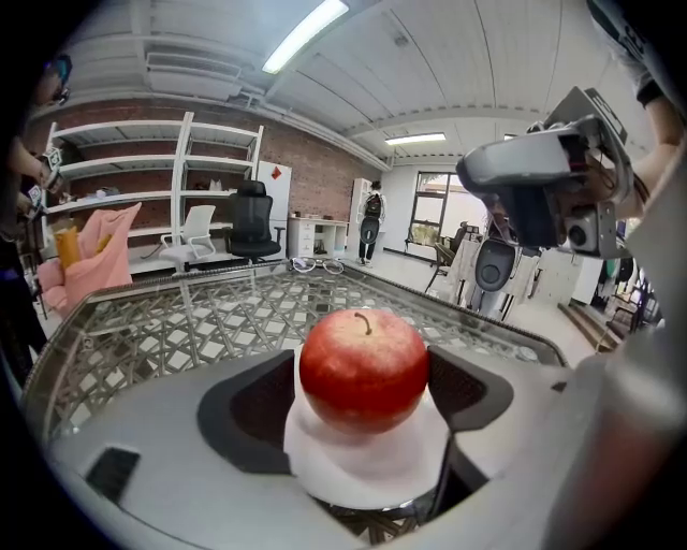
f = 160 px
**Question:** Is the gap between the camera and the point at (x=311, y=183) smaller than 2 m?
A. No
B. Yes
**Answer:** A

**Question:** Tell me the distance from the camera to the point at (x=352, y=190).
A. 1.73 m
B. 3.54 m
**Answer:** B

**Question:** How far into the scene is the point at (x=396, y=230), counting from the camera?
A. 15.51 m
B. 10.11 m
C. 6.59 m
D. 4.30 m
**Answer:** D

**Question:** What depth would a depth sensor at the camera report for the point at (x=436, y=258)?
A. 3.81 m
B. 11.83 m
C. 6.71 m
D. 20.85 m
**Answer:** A

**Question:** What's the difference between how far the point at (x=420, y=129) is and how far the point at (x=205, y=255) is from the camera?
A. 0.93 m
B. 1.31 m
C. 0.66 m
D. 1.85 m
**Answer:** A

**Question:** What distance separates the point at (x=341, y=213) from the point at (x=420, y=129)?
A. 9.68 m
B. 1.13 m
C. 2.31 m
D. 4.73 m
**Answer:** C

